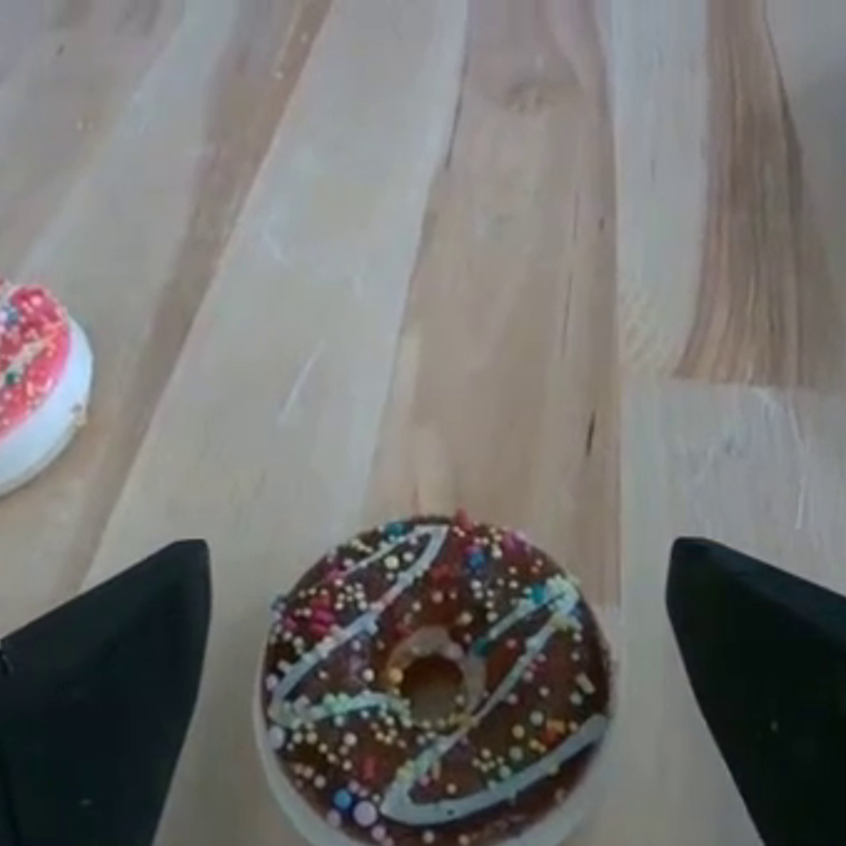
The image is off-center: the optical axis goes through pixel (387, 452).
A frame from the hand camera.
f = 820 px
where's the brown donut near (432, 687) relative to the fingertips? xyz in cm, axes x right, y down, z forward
(-0.4, 1.5, 0.4)

